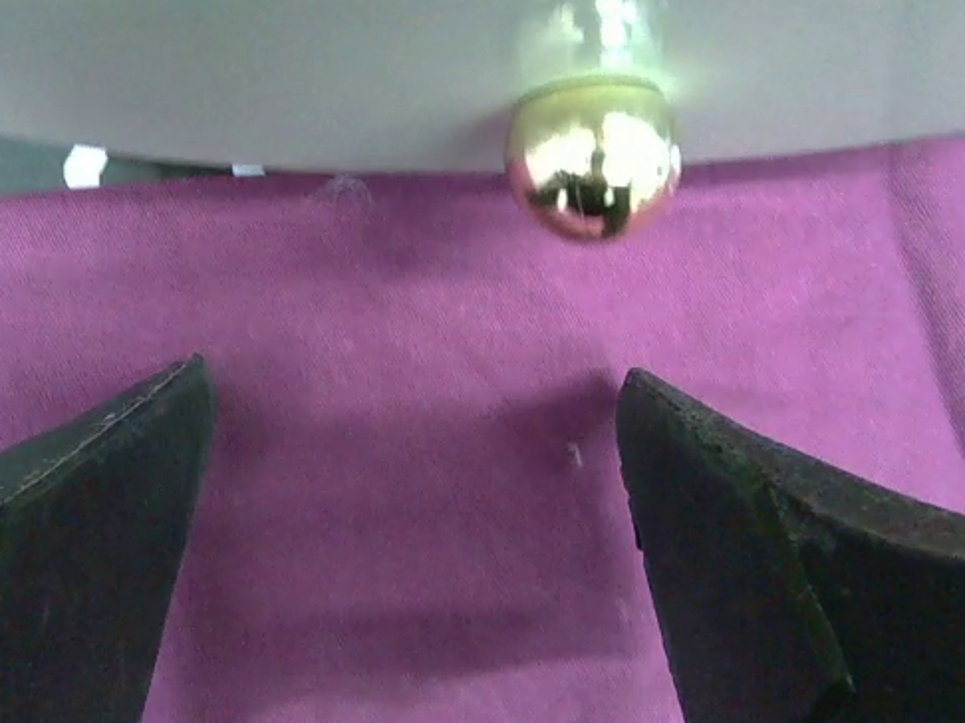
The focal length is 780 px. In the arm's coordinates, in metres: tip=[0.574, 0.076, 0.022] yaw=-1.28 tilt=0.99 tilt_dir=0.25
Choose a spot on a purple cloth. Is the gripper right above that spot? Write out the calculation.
Purple cloth: pixel (413, 577)
Where the gripper would land: (408, 387)
Offset right in the image ~ 0.002 m
Offset up in the image ~ -0.036 m
Image right, in the arm's axes = (cos(yaw), sin(yaw)) = (cos(-1.28), sin(-1.28)) = (0.287, -0.958)
Image up, in the arm's axes = (-sin(yaw), cos(yaw)) = (0.958, 0.287)
Move = offset right * image right + offset up * image up = 0.002 * (0.287, -0.958) + (-0.036) * (0.958, 0.287) = (-0.034, -0.012) m
Goal = tip + move = (0.574, 0.076) + (-0.034, -0.012) = (0.540, 0.064) m
Distance to move = sqrt((-0.034)**2 + (-0.012)**2) = 0.036 m
Lined up (within 0.02 m)? 0.036 >= 0.02, so no
